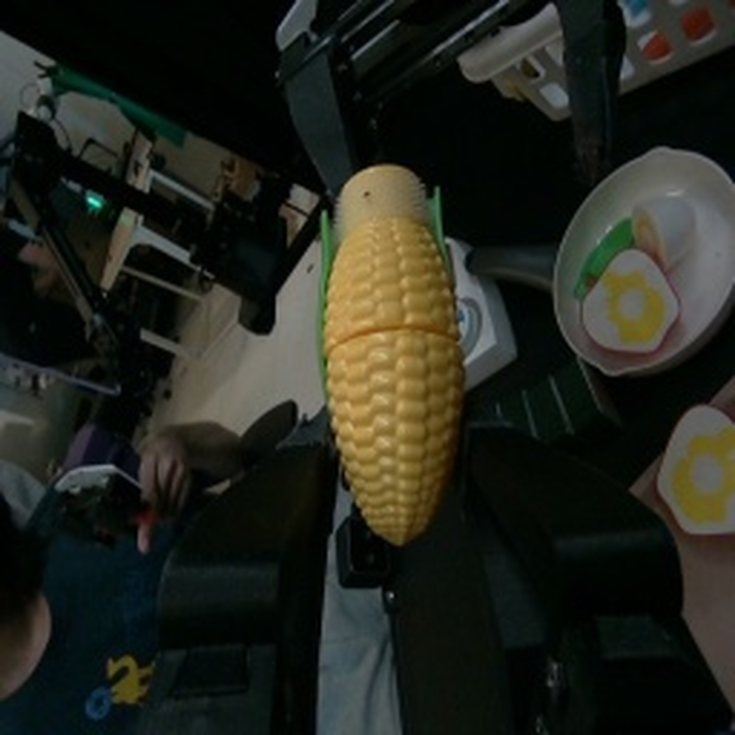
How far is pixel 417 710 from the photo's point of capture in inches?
15.81

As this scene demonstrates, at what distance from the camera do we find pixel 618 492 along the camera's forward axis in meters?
0.084

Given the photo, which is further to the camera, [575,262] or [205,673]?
[575,262]

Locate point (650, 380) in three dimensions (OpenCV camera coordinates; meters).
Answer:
(0.196, 0.001, 0.311)

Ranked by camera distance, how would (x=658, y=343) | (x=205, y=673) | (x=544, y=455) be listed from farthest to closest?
(x=658, y=343) → (x=544, y=455) → (x=205, y=673)

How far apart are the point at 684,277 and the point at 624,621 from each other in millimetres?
291

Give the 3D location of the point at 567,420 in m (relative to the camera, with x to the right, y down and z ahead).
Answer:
(0.142, 0.023, 0.321)

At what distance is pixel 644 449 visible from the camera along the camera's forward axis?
30.4cm

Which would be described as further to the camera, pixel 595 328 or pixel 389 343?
pixel 595 328

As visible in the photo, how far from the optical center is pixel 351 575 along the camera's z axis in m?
0.441

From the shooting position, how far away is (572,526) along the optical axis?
0.076 m

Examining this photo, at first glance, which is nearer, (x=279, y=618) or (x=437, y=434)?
(x=279, y=618)

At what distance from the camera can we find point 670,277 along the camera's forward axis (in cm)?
30.4

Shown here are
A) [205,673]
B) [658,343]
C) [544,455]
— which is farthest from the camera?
[658,343]

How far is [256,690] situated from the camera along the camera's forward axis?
6.7 centimetres

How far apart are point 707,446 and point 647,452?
4.6 centimetres

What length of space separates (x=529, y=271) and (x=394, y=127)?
379mm

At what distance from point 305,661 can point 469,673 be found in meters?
0.317

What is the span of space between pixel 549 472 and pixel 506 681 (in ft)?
0.126

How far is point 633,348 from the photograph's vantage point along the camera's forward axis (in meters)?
0.303

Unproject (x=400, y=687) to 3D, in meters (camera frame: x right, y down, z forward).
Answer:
(0.031, 0.218, 0.423)

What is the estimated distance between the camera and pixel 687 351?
284mm

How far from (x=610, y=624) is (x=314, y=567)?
65 millimetres
